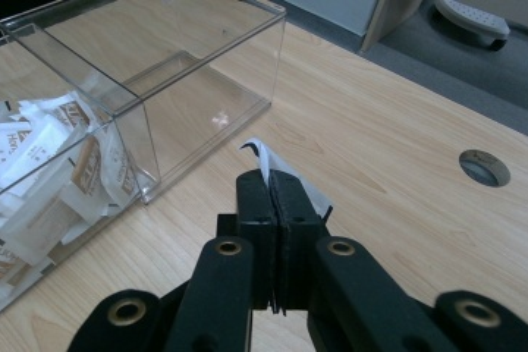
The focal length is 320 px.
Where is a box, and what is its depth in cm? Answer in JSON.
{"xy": [81, 110], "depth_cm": 28.2}
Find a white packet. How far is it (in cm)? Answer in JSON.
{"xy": [44, 141], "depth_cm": 24.5}
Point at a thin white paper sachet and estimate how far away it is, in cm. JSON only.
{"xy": [275, 163], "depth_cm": 12.7}
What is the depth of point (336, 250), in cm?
7.2
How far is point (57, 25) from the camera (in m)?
0.286
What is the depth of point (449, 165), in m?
0.329
